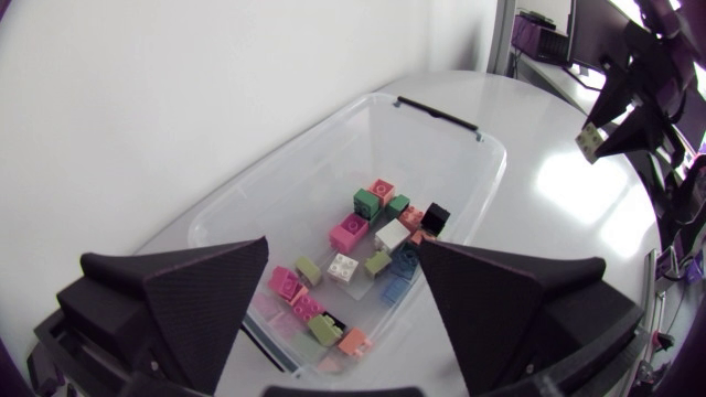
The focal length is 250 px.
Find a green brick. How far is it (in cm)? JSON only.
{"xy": [366, 202], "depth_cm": 34.4}
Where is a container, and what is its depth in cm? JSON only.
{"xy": [285, 200], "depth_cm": 26.3}
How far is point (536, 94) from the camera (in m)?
0.651
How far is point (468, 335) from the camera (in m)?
0.062
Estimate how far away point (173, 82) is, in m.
0.315
